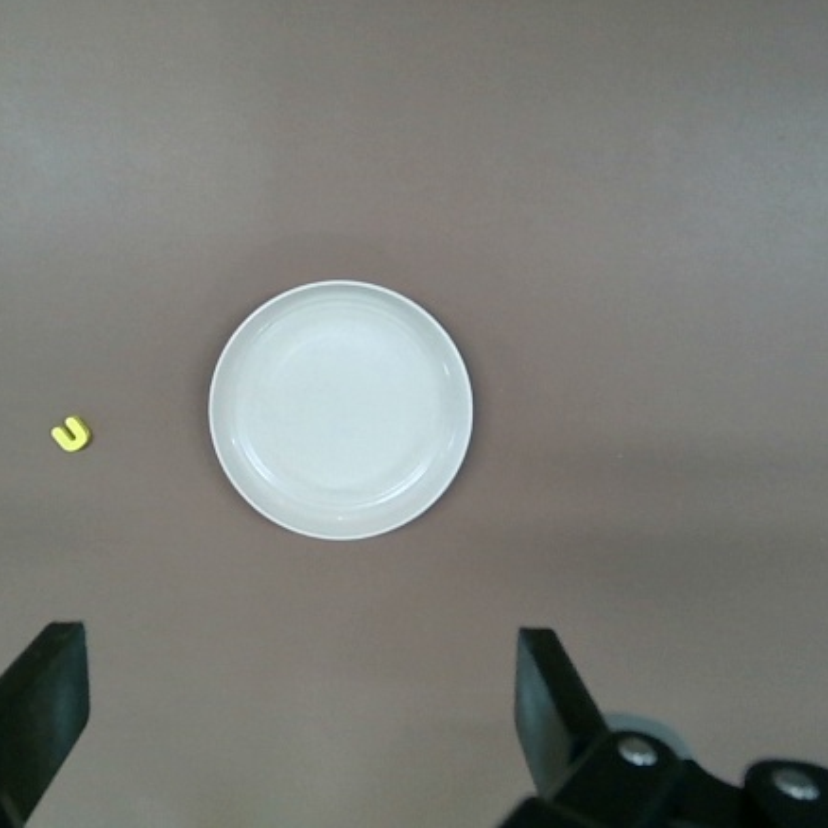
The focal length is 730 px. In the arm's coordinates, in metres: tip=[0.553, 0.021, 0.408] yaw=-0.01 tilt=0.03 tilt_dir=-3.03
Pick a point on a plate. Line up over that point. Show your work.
Plate: pixel (341, 397)
Spot straight below the gripper: (352, 391)
Gap right in the image ≈ -0.009 m
Gap up in the image ≈ -0.005 m
Image right, in the arm's axes = (cos(yaw), sin(yaw)) = (cos(-0.01), sin(-0.01)) = (1.000, -0.010)
Image up, in the arm's axes = (-sin(yaw), cos(yaw)) = (0.010, 1.000)
Move = gap right * image right + gap up * image up = -0.009 * (1.000, -0.010) + (-0.005) * (0.010, 1.000) = (-0.009, -0.005) m
Goal = tip + move = (0.553, 0.021) + (-0.009, -0.005) = (0.544, 0.016) m
Distance to move = sqrt((-0.009)^2 + (-0.005)^2) = 0.010 m
Lined up before the move (within 0.02 m)? 0.010 < 0.02, so yes
